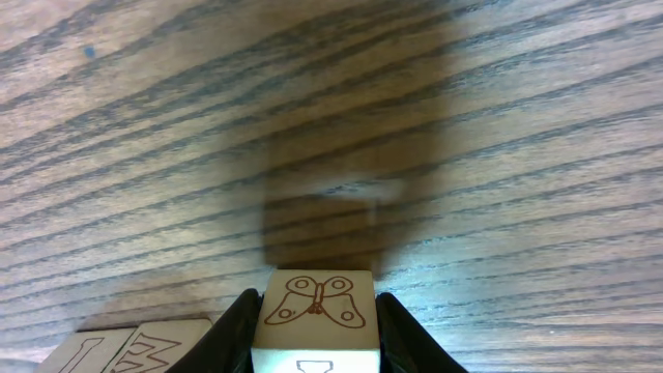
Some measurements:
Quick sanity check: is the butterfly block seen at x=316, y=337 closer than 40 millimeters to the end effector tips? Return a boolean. true
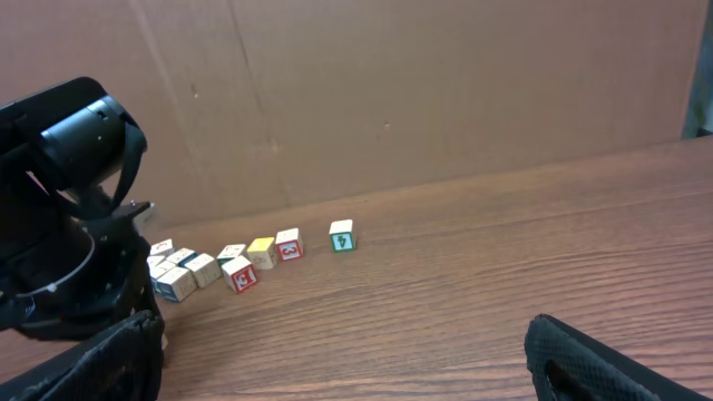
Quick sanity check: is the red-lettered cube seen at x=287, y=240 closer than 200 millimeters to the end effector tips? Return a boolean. false
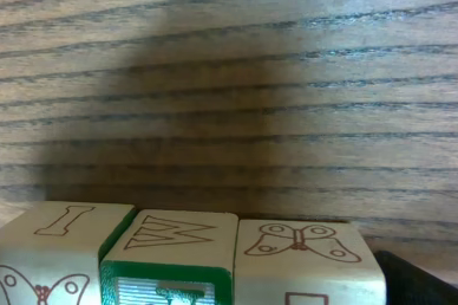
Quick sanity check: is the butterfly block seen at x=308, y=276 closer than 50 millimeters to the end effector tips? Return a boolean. true
